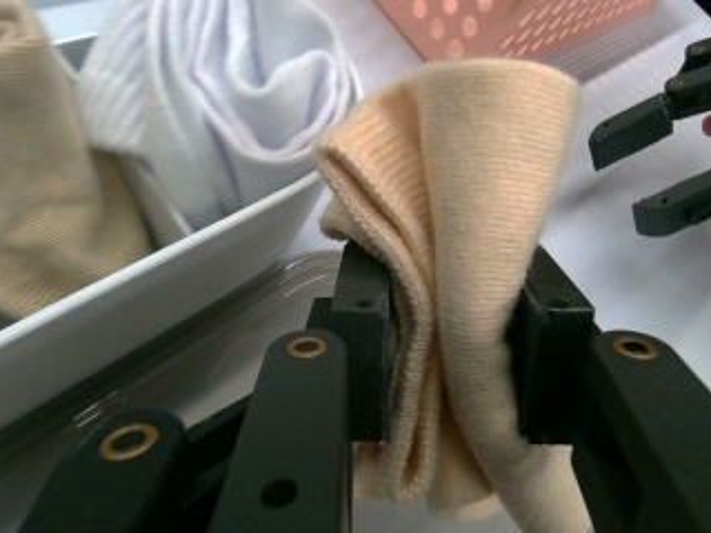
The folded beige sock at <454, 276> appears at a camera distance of 8.1 centimetres.
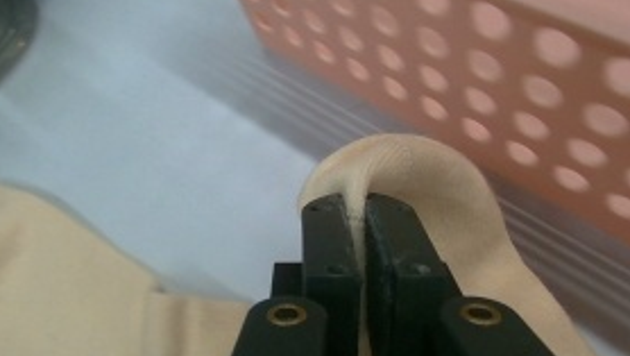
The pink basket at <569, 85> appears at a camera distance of 10.9 centimetres.
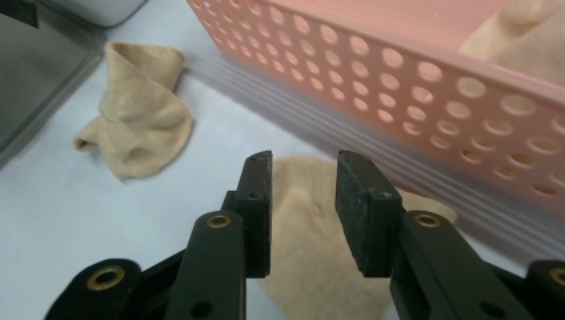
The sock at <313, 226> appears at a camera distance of 15.5 centimetres.
